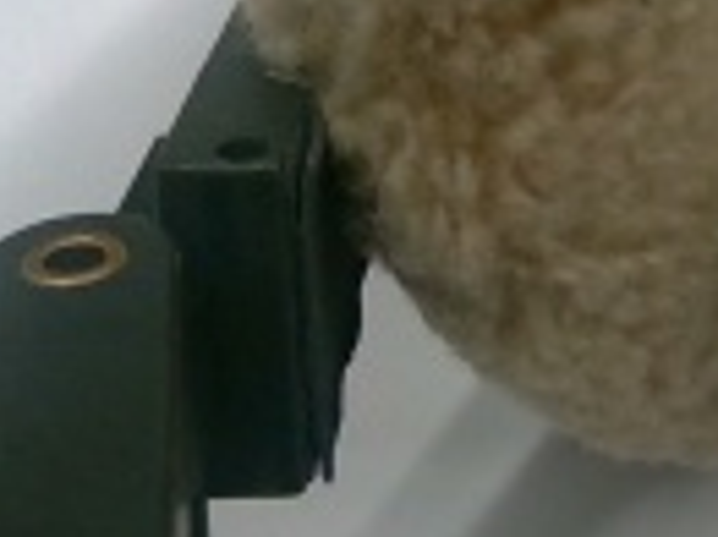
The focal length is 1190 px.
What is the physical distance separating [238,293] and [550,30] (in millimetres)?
28

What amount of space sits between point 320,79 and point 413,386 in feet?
0.17

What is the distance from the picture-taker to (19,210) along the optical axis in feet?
0.49

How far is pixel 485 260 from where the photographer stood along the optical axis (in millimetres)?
90

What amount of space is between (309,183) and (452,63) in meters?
0.01

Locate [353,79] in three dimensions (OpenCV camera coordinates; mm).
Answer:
(0, -14, 88)

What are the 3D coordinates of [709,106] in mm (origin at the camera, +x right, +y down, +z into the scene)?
(26, -12, 85)

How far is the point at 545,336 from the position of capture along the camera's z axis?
9.2 cm

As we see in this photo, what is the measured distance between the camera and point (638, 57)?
3.18 inches

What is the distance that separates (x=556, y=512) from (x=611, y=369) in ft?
0.13

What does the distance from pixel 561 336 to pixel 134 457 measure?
0.130ft

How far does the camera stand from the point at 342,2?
86 mm

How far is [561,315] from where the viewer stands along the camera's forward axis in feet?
0.30

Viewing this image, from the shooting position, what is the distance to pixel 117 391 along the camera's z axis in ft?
0.22

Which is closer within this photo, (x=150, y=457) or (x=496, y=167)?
(x=150, y=457)

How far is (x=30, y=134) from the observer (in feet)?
0.50

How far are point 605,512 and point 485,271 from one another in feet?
0.16

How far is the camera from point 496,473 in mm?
131

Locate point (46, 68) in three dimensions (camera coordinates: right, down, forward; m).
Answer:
(-0.040, -0.026, 0.157)
